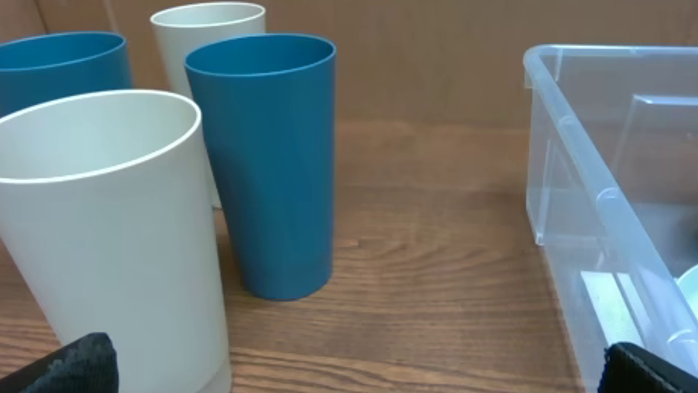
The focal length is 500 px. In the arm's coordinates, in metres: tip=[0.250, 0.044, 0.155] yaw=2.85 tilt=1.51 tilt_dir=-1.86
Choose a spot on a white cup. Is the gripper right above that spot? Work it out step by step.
White cup: at (85, 197)
Spot straight below the gripper: below the image
Offset right in the image ≈ -0.097 m
Offset up in the image ≈ 0.080 m
Image right, in the arm's axes = (cos(yaw), sin(yaw)) = (cos(2.85), sin(2.85)) = (-0.958, 0.287)
Image up, in the arm's axes = (-sin(yaw), cos(yaw)) = (-0.287, -0.958)
Move = offset right × image right + offset up × image up = -0.097 × (-0.958, 0.287) + 0.080 × (-0.287, -0.958) = (0.070, -0.104) m
Target = tip + move = (0.250, 0.044) + (0.070, -0.104) = (0.320, -0.060) m
Distance to move = √(0.070² + (-0.104)²) = 0.125 m
Lined up (within 0.02 m)? 0.125 ≥ 0.02, so no
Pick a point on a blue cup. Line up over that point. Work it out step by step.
Blue cup: at (262, 75)
Spot straight below the gripper: below the image
Offset right in the image ≈ -0.053 m
Offset up in the image ≈ 0.183 m
Image right, in the arm's axes = (cos(yaw), sin(yaw)) = (cos(2.85), sin(2.85)) = (-0.958, 0.287)
Image up, in the arm's axes = (-sin(yaw), cos(yaw)) = (-0.287, -0.958)
Move = offset right × image right + offset up × image up = -0.053 × (-0.958, 0.287) + 0.183 × (-0.287, -0.958) = (-0.002, -0.191) m
Target = tip + move = (0.250, 0.044) + (-0.002, -0.191) = (0.248, -0.147) m
Distance to move = √((-0.002)² + (-0.191)²) = 0.191 m
Lined up before moving (within 0.02 m)? 0.191 ≥ 0.02, so no
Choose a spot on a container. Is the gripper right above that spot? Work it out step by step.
Container: at (644, 111)
Spot straight below the gripper: below the image
Offset right in the image ≈ 0.225 m
Offset up in the image ≈ 0.311 m
Image right, in the arm's axes = (cos(yaw), sin(yaw)) = (cos(2.85), sin(2.85)) = (-0.958, 0.287)
Image up, in the arm's axes = (-sin(yaw), cos(yaw)) = (-0.287, -0.958)
Move = offset right × image right + offset up × image up = 0.225 × (-0.958, 0.287) + 0.311 × (-0.287, -0.958) = (-0.305, -0.233) m
Target = tip + move = (0.250, 0.044) + (-0.305, -0.233) = (-0.055, -0.189) m
Distance to move = √((-0.305)² + (-0.233)²) = 0.384 m
Lined up (within 0.02 m)? 0.384 ≥ 0.02, so no
